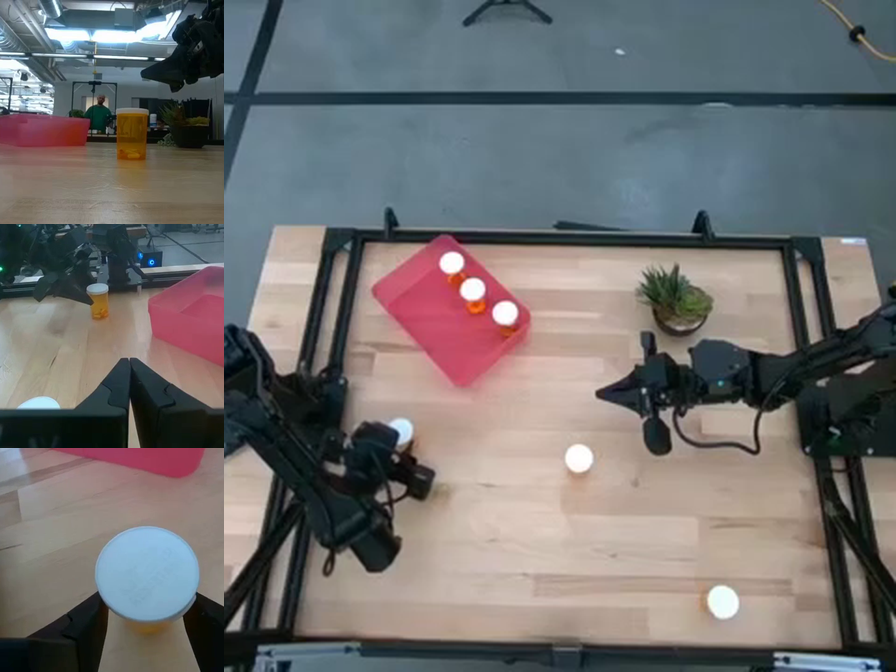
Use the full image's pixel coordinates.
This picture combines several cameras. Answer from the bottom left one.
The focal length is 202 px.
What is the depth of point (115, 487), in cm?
19.7
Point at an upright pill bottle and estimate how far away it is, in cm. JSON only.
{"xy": [146, 575], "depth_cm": 8.0}
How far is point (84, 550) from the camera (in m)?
0.169
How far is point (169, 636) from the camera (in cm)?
13.3
